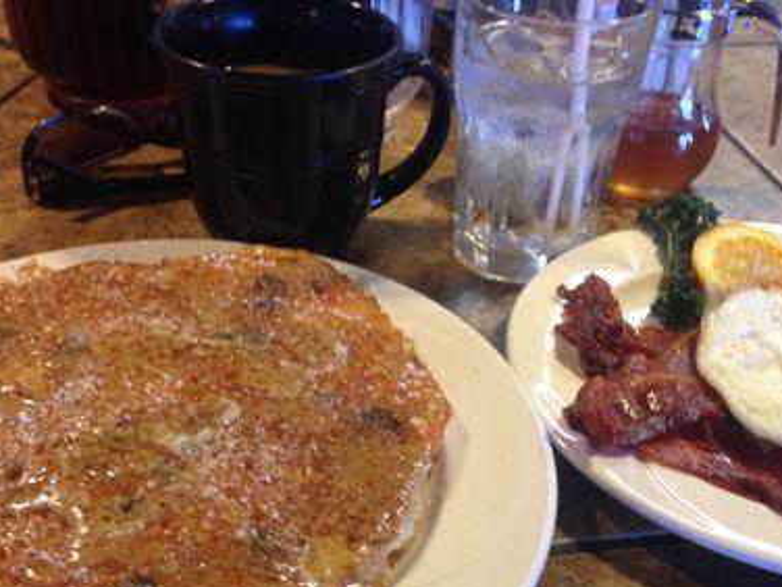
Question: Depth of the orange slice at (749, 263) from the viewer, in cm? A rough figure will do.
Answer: 58 cm.

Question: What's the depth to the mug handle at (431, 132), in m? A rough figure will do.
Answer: 0.59 m.

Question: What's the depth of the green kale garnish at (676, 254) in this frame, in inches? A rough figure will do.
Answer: 23 in.

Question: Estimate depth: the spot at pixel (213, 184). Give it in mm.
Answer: 571 mm.

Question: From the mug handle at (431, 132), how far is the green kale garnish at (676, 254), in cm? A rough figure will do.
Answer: 12 cm.

